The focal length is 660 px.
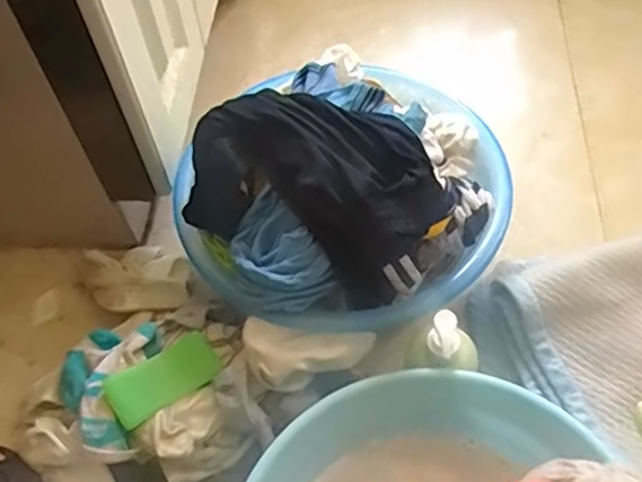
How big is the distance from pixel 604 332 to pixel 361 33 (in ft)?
2.068

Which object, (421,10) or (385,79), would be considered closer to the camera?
(385,79)

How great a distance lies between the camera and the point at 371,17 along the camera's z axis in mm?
1111

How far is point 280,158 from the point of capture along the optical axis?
64.1cm

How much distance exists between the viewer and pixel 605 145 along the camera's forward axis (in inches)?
36.39

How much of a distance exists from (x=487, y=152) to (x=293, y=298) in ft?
0.989

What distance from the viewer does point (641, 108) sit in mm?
954

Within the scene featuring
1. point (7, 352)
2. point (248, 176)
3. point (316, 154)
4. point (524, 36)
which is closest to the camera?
point (316, 154)

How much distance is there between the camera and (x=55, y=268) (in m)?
0.829

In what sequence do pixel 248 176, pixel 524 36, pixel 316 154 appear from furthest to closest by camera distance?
pixel 524 36
pixel 248 176
pixel 316 154

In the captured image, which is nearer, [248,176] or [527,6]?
[248,176]

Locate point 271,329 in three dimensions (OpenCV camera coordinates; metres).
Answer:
(-0.049, 0.087, 0.649)

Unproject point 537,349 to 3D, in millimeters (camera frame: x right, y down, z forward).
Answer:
(230, 115, 695)

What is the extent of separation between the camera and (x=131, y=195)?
74.9 centimetres

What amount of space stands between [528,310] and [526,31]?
57.1 centimetres

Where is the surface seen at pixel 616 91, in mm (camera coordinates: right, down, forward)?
(440, -221, 977)

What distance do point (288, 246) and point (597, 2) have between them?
2.600 feet

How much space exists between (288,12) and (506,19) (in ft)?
1.187

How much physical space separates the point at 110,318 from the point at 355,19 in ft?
2.126

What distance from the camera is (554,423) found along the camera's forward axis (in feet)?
1.994

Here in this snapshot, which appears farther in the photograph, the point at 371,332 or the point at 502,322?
the point at 502,322

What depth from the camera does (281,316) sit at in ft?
2.128

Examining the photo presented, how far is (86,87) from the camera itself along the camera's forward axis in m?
0.941
